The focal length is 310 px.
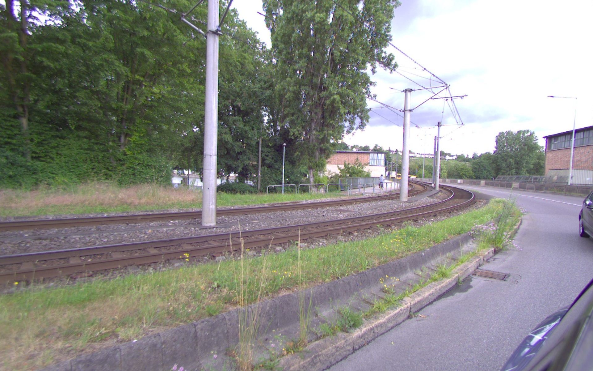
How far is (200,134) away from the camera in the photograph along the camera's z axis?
26367 mm

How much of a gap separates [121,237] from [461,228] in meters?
8.06

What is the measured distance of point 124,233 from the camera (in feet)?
24.1

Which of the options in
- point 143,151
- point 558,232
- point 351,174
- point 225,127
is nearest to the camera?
point 558,232

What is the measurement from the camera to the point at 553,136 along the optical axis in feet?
170

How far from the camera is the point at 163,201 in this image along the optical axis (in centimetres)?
1328

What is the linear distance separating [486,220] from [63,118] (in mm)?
17610

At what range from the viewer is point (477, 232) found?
24.5ft

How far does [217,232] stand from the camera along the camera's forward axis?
7370 mm

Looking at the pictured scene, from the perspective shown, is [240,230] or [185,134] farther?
[185,134]

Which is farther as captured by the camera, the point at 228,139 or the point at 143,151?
the point at 228,139

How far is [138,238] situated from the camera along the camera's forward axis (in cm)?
713

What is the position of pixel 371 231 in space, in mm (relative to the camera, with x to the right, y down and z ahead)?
(2138, 1289, 8313)

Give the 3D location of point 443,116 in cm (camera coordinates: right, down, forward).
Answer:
(1277, -536, 2594)

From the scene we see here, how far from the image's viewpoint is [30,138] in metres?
14.2

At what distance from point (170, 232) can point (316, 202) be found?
10015 millimetres

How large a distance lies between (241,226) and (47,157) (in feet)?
36.1

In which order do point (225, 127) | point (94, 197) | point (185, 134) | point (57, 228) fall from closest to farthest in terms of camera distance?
point (57, 228), point (94, 197), point (185, 134), point (225, 127)

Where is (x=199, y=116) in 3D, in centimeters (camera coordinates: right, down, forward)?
(-770, -521, 2538)

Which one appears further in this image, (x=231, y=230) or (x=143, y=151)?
(x=143, y=151)

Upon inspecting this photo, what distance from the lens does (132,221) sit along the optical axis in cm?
880

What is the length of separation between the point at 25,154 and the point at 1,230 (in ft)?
27.2

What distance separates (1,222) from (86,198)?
334 centimetres
